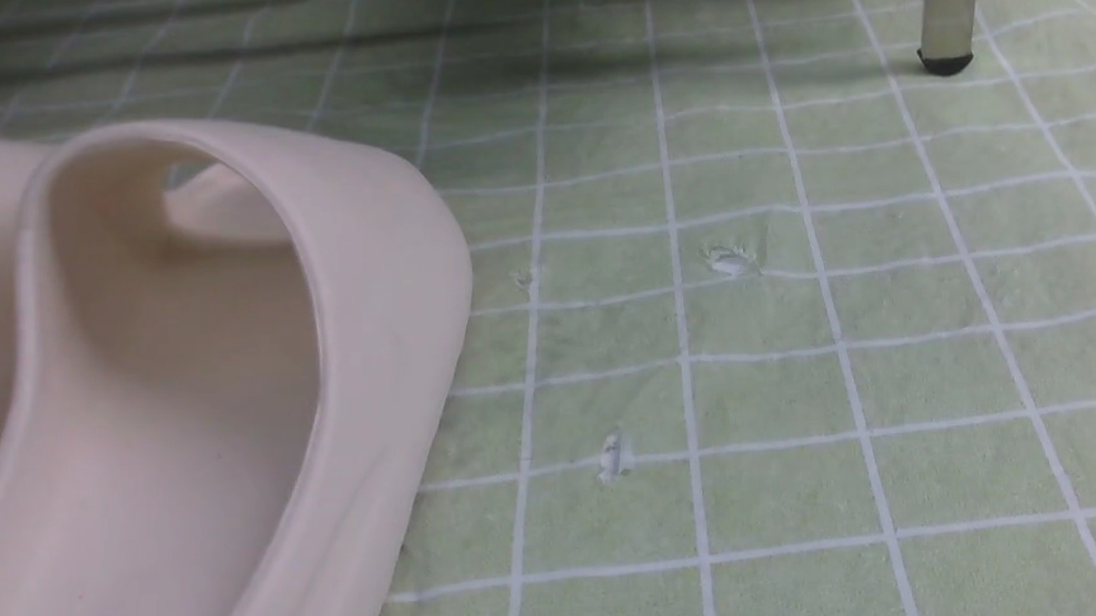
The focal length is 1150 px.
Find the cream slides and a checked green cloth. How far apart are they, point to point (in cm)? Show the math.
Cream slides: at (175, 461), depth: about 31.6 cm
Checked green cloth: at (911, 436), depth: about 32.8 cm
Gap across the image: about 20.4 cm
Depth gap = 32.8 - 31.6 = 1.2 cm
Straight-line distance = sqrt(gap across the image^2 + depth gap^2) = sqrt(20.4^2 + 1.2^2) = 20.4 cm
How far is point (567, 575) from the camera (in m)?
0.302
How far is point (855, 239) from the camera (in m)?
0.401
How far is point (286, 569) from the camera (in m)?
0.257
